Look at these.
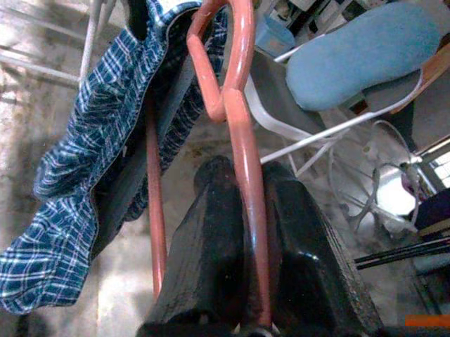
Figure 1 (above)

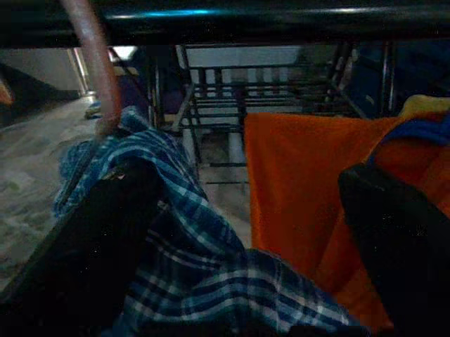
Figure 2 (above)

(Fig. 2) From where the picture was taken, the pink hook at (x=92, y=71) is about 0.104m away.
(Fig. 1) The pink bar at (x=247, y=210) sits 0.069m from the camera.
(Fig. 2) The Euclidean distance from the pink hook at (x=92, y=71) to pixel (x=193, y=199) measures 0.060m.
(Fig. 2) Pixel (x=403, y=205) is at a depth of 0.071m.
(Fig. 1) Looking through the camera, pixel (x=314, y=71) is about 0.916m away.
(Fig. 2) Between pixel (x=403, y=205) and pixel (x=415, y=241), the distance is 0.010m.
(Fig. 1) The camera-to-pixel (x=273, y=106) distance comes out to 0.844m.
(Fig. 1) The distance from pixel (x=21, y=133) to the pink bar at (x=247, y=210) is 0.931m.
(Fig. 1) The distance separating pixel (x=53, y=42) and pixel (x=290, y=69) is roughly 0.846m.
